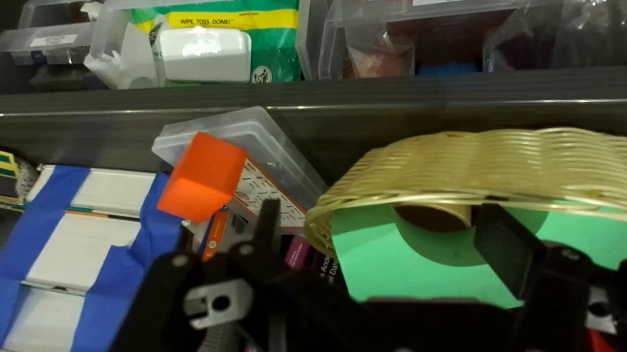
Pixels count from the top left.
Looking at the picture, what's the actual width of the orange-red block at pixel [201, 186]?
3.9 centimetres

When you look at this photo, can you tell me which of the two, the yellow wicker basket at pixel [542, 166] or the orange-red block at pixel [201, 186], is positioned farther away from the camera that took it?
the orange-red block

